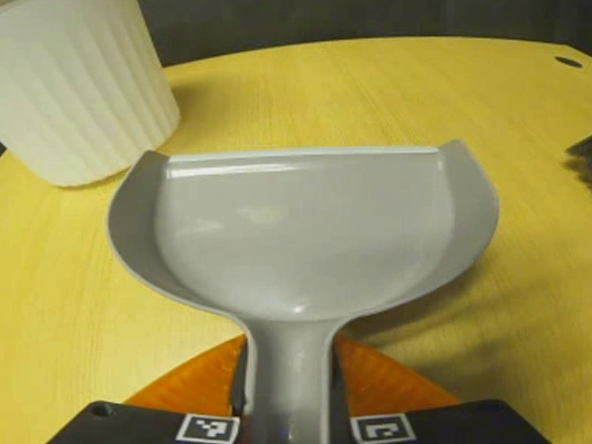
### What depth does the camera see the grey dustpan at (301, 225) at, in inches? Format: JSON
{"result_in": 7.2}

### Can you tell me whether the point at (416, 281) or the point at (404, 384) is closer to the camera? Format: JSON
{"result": "point at (404, 384)"}

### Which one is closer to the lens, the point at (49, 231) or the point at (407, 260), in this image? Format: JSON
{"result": "point at (407, 260)"}

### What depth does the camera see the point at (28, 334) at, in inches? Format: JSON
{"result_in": 6.6}

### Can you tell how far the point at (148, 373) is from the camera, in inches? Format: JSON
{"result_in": 5.9}

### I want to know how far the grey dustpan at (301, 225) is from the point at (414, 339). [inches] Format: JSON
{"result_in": 3.4}

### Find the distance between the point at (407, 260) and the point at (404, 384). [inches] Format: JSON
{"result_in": 3.2}

